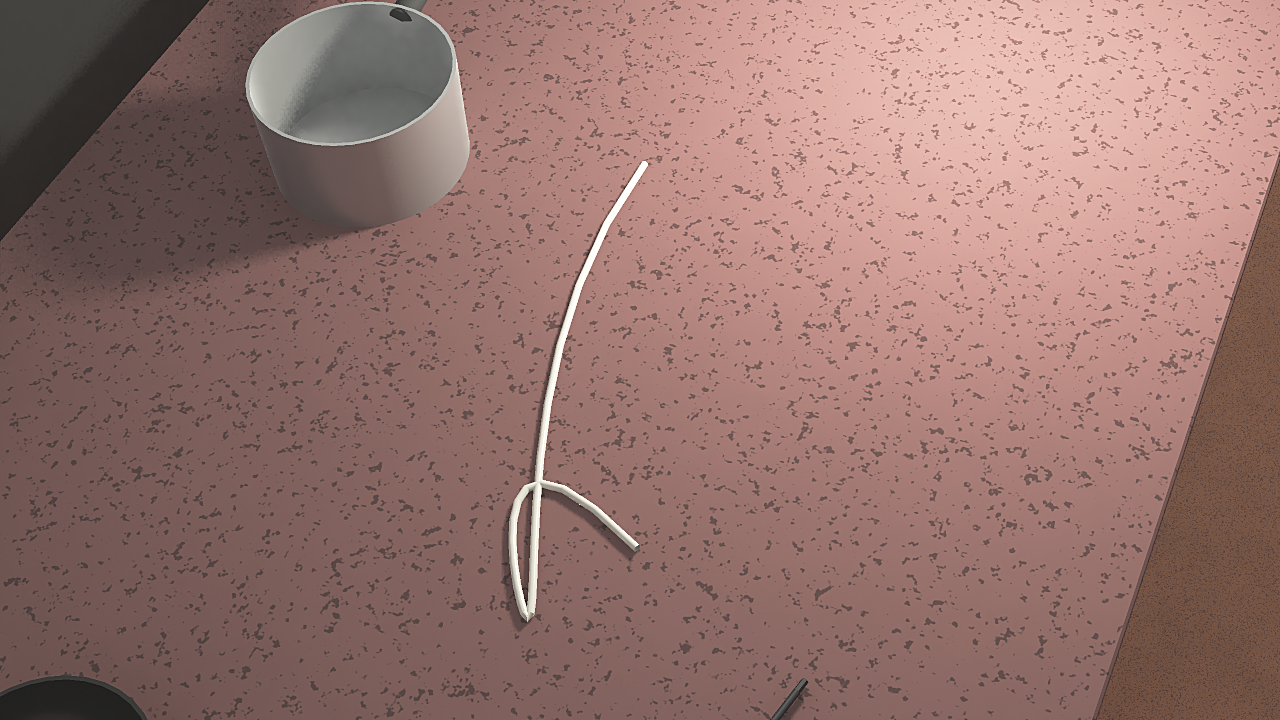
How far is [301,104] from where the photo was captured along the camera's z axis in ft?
5.204

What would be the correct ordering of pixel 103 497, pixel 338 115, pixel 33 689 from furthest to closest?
pixel 338 115
pixel 103 497
pixel 33 689

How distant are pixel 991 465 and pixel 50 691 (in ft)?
2.160

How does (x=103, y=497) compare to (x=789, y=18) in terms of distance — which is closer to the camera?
(x=103, y=497)

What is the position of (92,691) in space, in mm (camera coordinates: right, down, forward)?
(-356, 215, 1209)

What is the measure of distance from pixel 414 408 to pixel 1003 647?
0.465 meters

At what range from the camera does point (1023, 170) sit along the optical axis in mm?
1503

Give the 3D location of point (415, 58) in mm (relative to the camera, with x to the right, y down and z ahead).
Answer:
(-190, -255, 1574)

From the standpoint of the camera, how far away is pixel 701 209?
1.500 metres

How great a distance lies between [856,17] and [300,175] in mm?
508

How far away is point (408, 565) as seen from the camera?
1.303 meters

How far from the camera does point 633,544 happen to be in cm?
129.5

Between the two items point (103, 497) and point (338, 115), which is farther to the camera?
point (338, 115)

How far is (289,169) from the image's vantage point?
148.4cm

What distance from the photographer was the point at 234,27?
1.682 m

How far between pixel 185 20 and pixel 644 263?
67.5 centimetres

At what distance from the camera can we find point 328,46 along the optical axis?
1.568 m

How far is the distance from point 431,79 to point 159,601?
0.520 metres

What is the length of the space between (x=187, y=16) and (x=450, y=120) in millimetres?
521

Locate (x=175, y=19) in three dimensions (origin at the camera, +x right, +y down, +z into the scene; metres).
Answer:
(-0.465, -0.341, 1.864)

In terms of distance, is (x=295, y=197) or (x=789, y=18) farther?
(x=789, y=18)

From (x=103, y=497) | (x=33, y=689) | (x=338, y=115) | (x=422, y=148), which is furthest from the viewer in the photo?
(x=338, y=115)

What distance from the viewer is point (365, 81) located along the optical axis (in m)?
1.605
